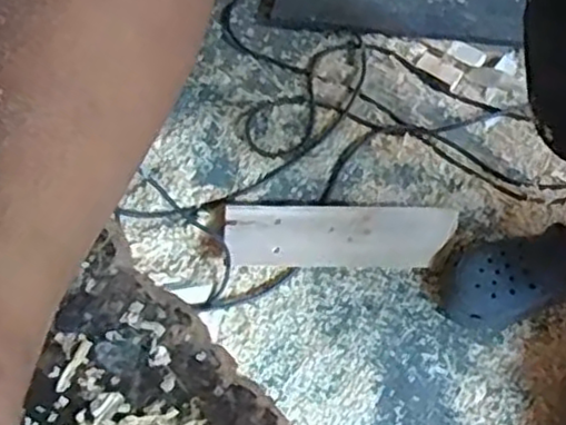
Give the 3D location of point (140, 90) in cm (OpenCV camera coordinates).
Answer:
(-4.8, -4.1, 24.3)

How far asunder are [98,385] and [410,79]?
1.044 meters

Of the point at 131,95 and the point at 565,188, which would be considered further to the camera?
the point at 565,188

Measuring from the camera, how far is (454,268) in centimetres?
106.6

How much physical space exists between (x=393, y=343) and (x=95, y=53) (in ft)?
2.851

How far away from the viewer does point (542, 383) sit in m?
1.004

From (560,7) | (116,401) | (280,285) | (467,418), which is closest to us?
(116,401)

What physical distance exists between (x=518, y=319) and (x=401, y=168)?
0.970 ft

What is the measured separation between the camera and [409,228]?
1113 millimetres

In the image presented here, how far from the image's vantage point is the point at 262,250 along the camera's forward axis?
1.090 meters

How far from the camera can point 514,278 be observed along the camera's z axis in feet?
3.308

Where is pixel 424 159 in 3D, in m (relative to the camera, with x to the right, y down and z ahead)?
(0.227, -0.085, 1.171)

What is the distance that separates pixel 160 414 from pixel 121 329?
0.128ft

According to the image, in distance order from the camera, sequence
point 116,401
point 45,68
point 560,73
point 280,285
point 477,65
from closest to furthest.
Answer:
point 45,68, point 116,401, point 560,73, point 280,285, point 477,65

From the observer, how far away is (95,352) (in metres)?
0.292

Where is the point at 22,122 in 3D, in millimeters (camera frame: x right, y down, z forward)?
(-77, -26, 213)

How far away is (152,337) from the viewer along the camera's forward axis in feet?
0.966

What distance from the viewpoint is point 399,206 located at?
113.2 centimetres

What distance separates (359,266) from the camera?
1089mm

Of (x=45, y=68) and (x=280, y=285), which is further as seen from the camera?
(x=280, y=285)

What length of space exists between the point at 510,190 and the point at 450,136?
13.3 cm

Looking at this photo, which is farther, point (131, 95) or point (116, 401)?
point (116, 401)

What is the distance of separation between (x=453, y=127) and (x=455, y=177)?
0.314 feet
